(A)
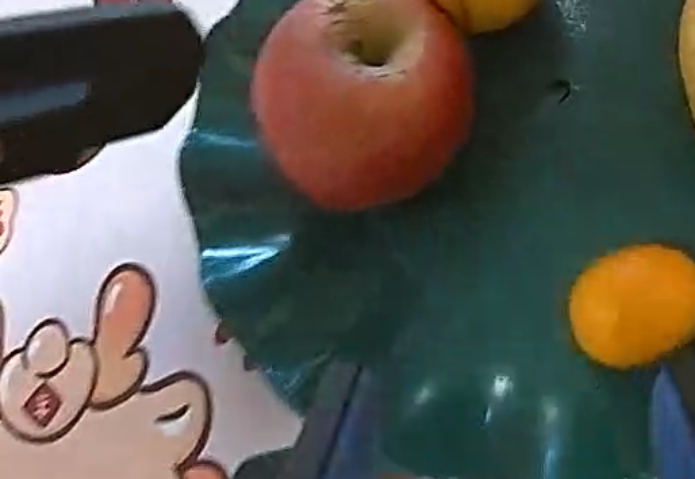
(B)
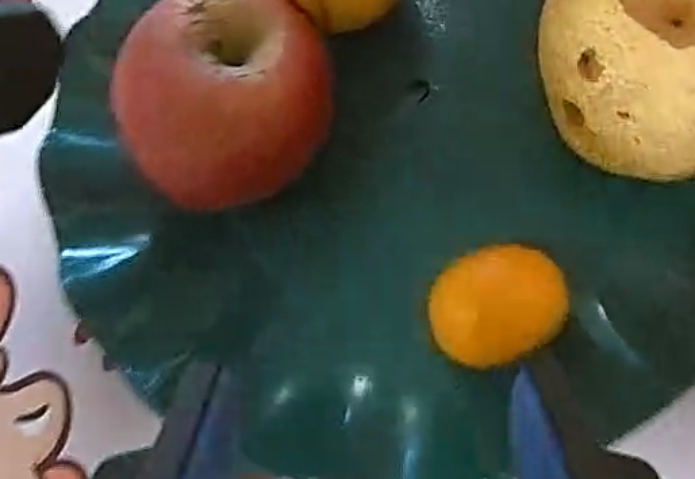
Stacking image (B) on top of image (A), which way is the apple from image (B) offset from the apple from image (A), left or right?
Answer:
left
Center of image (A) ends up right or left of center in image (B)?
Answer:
left
